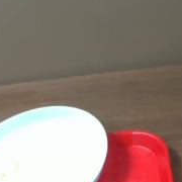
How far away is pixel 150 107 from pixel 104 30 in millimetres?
194

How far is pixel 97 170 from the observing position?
1.151 ft

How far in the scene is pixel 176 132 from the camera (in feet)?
1.393

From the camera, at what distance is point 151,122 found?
456 mm

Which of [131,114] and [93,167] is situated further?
[131,114]

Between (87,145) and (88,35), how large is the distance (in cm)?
27.0

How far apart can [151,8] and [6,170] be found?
0.362m

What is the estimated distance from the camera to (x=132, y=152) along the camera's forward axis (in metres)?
0.407

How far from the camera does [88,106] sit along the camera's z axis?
537 millimetres

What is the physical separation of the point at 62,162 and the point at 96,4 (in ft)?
1.003

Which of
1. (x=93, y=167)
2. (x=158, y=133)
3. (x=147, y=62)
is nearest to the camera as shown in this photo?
(x=93, y=167)

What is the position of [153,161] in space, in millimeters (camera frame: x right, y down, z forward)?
(73, 82, 383)

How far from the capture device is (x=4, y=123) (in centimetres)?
46.0

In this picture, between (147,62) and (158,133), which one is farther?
(147,62)

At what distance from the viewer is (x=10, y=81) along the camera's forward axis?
0.702 m

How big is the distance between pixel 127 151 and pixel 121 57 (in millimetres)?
263

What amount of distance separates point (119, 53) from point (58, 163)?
11.30 inches

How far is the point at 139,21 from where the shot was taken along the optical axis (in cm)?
59.3

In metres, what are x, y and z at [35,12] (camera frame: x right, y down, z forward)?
(-0.102, -0.147, 0.618)

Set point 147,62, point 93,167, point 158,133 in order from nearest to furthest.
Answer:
point 93,167 → point 158,133 → point 147,62

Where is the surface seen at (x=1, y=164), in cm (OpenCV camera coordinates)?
(-11.1, 9.2, 42.4)

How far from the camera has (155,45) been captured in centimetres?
60.9
